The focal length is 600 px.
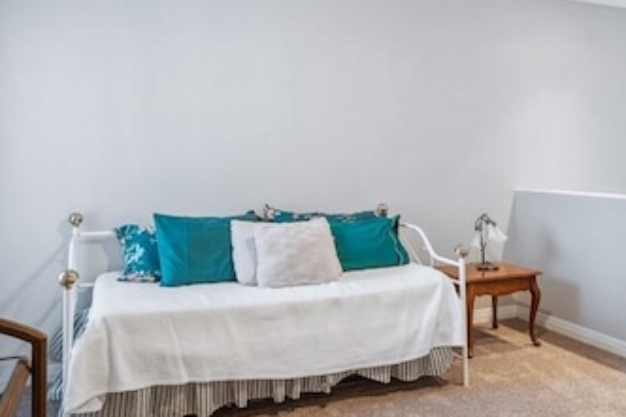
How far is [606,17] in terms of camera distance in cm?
500

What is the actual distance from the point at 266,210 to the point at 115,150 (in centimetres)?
101

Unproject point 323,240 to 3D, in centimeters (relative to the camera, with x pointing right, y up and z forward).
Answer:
(7, -18, 350)

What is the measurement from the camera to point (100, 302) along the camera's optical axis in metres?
2.96

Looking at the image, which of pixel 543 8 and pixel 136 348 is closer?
pixel 136 348

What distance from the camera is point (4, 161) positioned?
11.7 ft

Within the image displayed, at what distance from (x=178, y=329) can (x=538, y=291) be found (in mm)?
2388

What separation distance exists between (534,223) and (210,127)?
8.41ft

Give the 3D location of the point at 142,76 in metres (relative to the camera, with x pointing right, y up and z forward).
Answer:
(-1.06, 0.83, 3.78)

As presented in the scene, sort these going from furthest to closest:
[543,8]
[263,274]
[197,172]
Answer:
[543,8]
[197,172]
[263,274]

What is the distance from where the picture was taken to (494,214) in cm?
471

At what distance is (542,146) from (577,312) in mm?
1429

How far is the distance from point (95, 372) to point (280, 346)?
0.84 m

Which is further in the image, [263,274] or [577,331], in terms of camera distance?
[577,331]

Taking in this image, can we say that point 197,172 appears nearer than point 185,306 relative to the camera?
No

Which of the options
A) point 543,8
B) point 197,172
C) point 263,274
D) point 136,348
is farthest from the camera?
point 543,8

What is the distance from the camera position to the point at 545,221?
14.7 ft

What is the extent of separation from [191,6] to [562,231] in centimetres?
304

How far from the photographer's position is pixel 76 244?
3.66 meters

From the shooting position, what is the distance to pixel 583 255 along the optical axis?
13.5 feet

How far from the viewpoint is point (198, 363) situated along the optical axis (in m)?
2.90

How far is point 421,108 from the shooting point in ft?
14.7

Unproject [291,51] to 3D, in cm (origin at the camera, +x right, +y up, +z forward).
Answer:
(-14, 109, 411)
